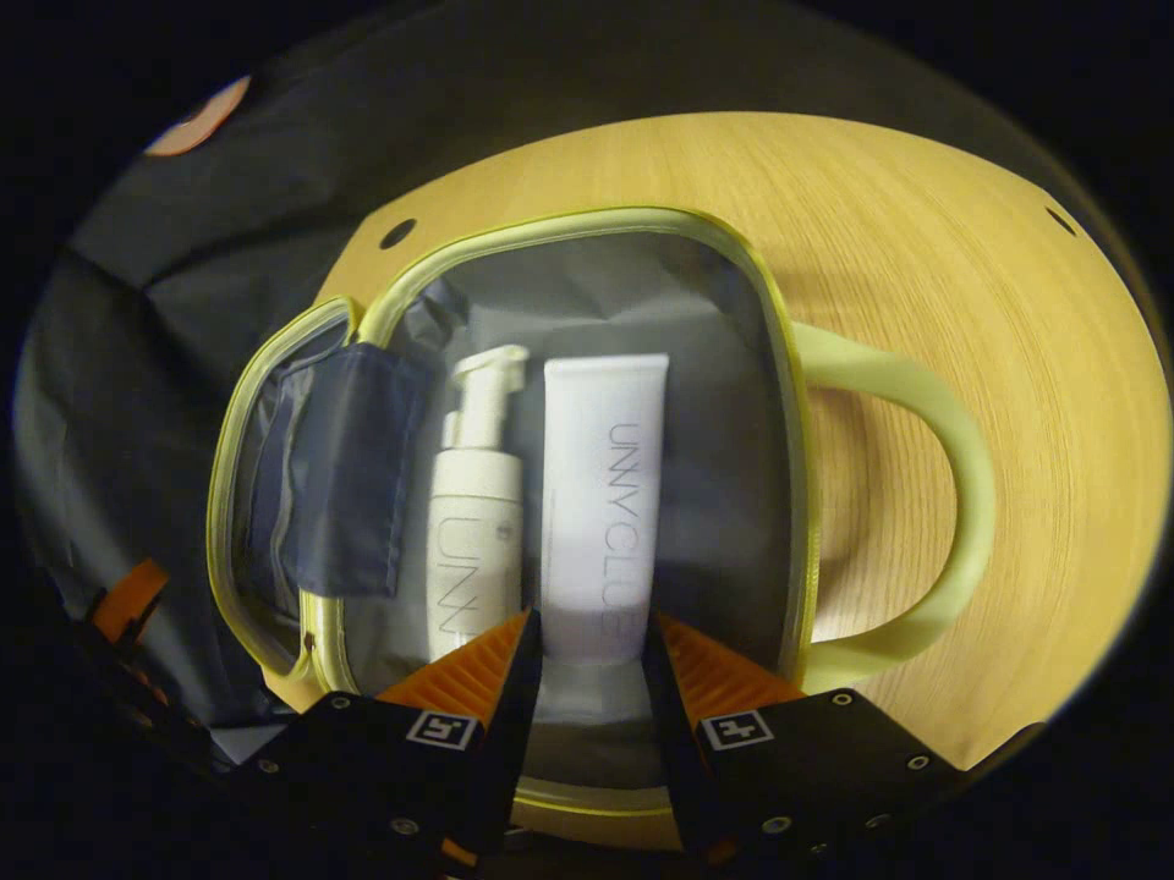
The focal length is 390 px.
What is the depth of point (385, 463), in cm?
18.8
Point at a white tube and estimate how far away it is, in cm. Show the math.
Position in the image: (601, 389)
Endpoints: (543, 507), (657, 510)
Apparent size = √((657 - 543)² + (510 - 507)²) = 114 px
Actual size ≈ 3.9 cm
Depth = focal length · actual size / apparent size = 390 · 3.9 / 114 = 13.3 cm
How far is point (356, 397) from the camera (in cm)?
17.6
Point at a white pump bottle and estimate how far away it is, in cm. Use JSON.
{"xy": [476, 480], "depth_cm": 16.4}
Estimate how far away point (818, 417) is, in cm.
15.9
